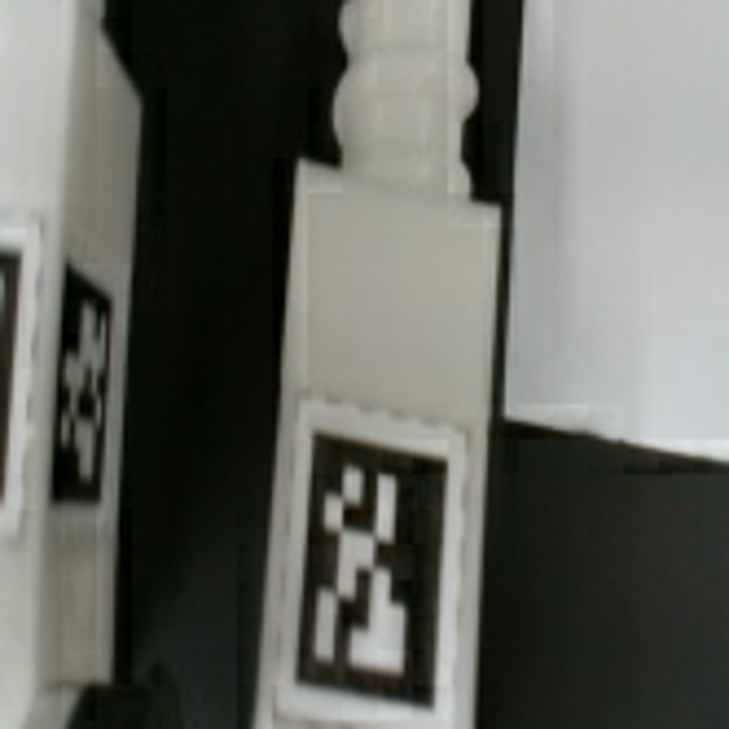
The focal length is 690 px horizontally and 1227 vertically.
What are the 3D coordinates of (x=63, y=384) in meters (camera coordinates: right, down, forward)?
(-0.044, 0.002, 0.107)

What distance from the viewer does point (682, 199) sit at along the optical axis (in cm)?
13.3

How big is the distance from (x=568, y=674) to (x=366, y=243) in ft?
0.203

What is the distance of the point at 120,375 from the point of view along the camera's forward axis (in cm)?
13.0

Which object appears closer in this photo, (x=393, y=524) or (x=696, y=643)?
(x=393, y=524)

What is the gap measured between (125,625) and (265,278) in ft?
0.141

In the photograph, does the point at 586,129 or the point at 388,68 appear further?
the point at 586,129

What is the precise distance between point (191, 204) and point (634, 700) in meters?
0.098

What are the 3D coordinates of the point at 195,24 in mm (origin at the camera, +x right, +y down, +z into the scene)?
(-32, -37, 137)

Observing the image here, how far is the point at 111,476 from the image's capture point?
0.127 m

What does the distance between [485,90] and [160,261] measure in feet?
0.213

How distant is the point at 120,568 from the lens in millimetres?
129

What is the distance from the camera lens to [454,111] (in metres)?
0.111

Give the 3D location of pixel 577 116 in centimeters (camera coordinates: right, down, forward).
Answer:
(4.2, -2.8, 13.5)

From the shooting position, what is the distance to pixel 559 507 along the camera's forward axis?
0.424 feet

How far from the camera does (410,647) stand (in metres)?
0.100

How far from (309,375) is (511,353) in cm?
4.7

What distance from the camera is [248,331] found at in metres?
0.132

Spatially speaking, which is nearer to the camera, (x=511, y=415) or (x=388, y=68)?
(x=388, y=68)

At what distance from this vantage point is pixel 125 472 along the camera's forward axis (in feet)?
0.429
